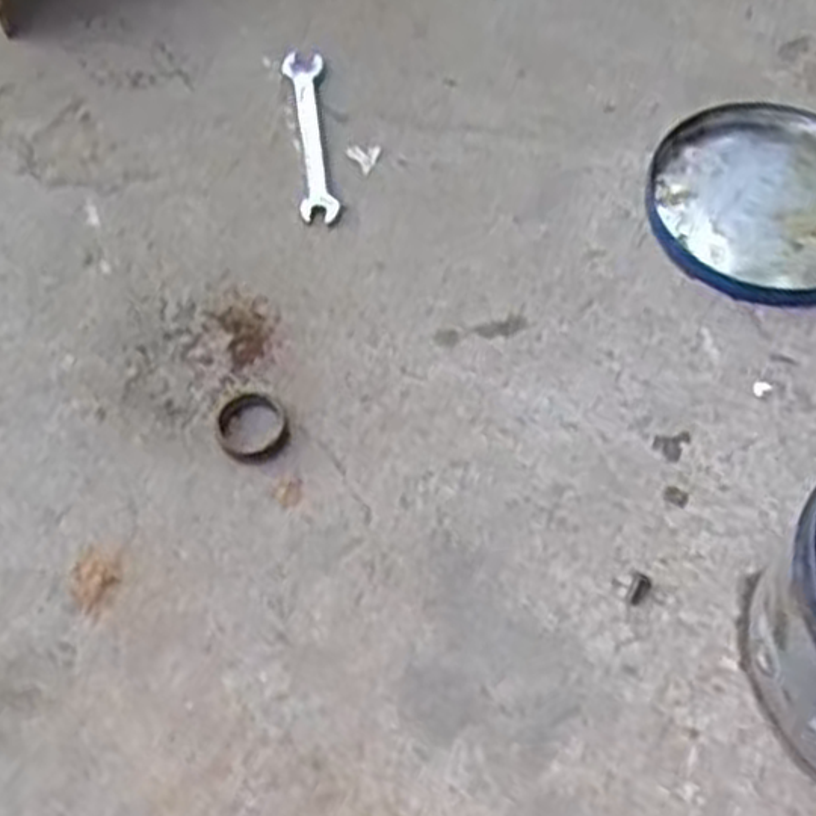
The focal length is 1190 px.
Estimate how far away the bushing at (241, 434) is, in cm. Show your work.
Opposite edges: (215, 427), (289, 427)
Real size across the view: about 3.3 cm
Apparent size = 289 - 215 = 74 px
Distance from the camera = focal length * real size / apparent size = 1190 * 3.3 / 74 = 53.1 cm
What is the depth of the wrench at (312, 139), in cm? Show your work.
Opposite edges: (304, 56), (324, 224)
Real size across the view: about 9.1 cm
Apparent size = sqrt((324 - 304)^2 + (224 - 56)^2) = 169 px
Distance from the camera = focal length * real size / apparent size = 1190 * 9.1 / 169 = 64.1 cm
